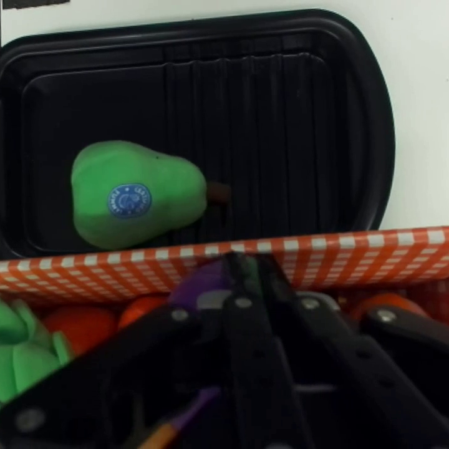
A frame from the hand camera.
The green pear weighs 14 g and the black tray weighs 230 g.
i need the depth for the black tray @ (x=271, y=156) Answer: about 29.1 cm
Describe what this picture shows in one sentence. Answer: A green toy pear with a blue sticker lies in a black tray on a white surface, next to a red-and-white checkered container of colorful items, with a dark gripper in the foreground.
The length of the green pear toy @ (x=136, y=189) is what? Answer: about 9.5 cm
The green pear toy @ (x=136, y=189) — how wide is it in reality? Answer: about 4.9 cm
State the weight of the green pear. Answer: 14 g
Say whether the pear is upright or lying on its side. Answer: Lying on its side
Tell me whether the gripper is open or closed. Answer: The gripper's exact state is hard to tell, because its dark fingers blend into the shadowy container.
